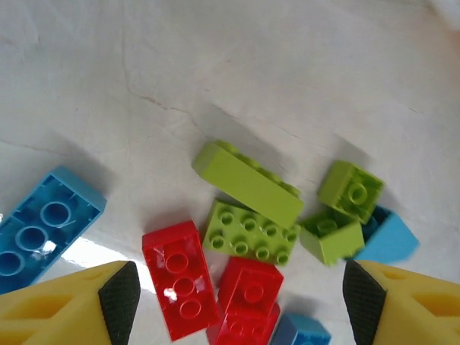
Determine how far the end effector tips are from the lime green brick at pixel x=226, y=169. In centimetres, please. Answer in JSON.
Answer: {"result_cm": 7.4}
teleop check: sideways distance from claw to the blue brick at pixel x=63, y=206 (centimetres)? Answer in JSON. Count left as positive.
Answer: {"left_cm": 8.7}
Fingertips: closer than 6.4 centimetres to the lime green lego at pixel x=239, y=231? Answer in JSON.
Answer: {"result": false}
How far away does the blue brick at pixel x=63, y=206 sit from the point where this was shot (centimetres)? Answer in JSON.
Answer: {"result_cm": 14.7}
